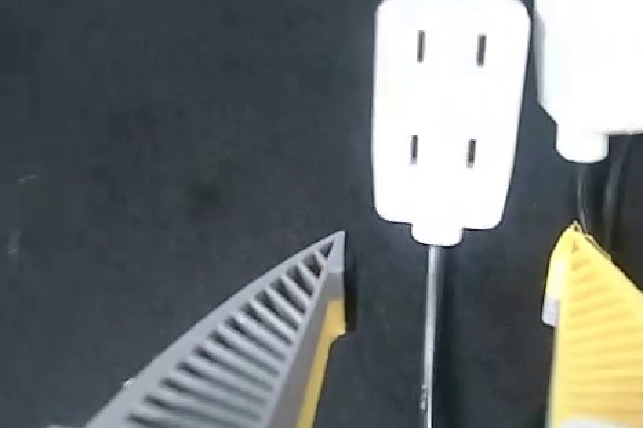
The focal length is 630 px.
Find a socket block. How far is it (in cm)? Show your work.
Location: (450, 115)
Endpoints: (373, 115), (518, 121)
Apparent size = √((518 − 373)² + (121 − 115)²) = 145 px
Real size ≈ 2.8 cm
Depth = focal length × real size / apparent size = 630 × 2.8 / 145 = 12.2 cm
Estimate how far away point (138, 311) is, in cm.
17.7
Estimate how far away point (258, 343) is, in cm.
9.6
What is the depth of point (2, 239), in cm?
17.7
